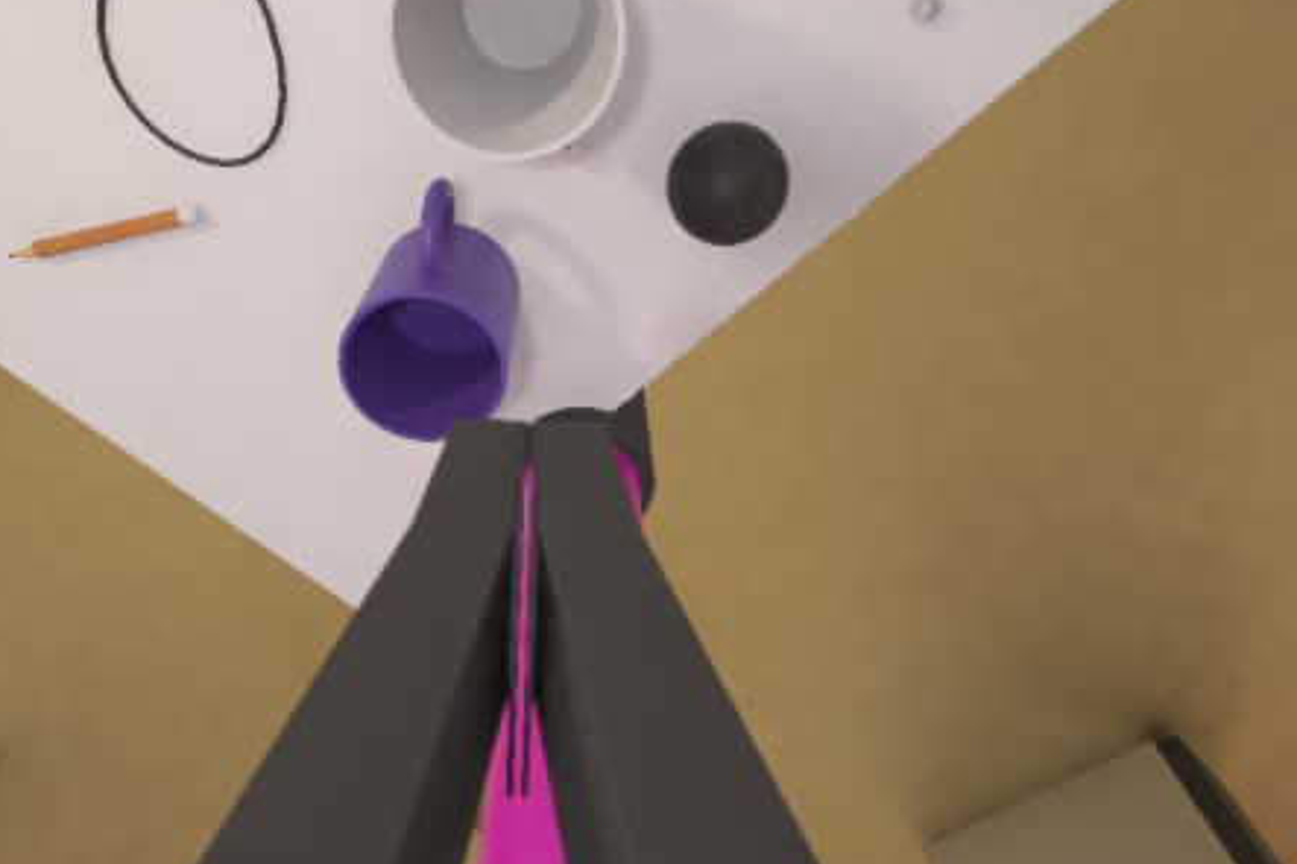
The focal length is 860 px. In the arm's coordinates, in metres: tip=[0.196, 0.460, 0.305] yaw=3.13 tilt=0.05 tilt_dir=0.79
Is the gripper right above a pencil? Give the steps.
Pencil: at (112, 232)
Spot straight below the gripper: (567, 42)
Gap right in the picture ≈ -0.235 m
Gap up in the picture ≈ -0.105 m
Picture right, in the arm's axes = (cos(yaw), sin(yaw)) = (cos(3.13), sin(3.13)) = (-1.000, 0.012)
Picture up, in the arm's axes = (-sin(yaw), cos(yaw)) = (-0.012, -1.000)
Move = gap right × picture right + gap up × picture up = -0.235 × (-1.000, 0.012) + (-0.105) × (-0.012, -1.000) = (0.236, 0.102) m
Target = tip + move = (0.196, 0.460) + (0.236, 0.102) = (0.432, 0.562) m
Length of the move = √(0.236² + 0.102²) = 0.257 m
Lined up (within 0.02 m)? 0.257 ≥ 0.02, so no
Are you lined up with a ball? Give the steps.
Ball: at (727, 183)
Spot straight below the gripper: (567, 42)
Gap right in the picture ≈ 0.075 m
Gap up in the picture ≈ -0.048 m
Picture right, in the arm's axes = (cos(yaw), sin(yaw)) = (cos(3.13), sin(3.13)) = (-1.000, 0.012)
Picture up, in the arm's axes = (-sin(yaw), cos(yaw)) = (-0.012, -1.000)
Move = gap right × picture right + gap up × picture up = 0.075 × (-1.000, 0.012) + (-0.048) × (-0.012, -1.000) = (-0.074, 0.049) m
Target = tip + move = (0.196, 0.460) + (-0.074, 0.049) = (0.122, 0.509) m
Length of the move = √((-0.074)² + 0.049²) = 0.089 m
Lined up (within 0.02 m)? 0.089 ≥ 0.02, so no
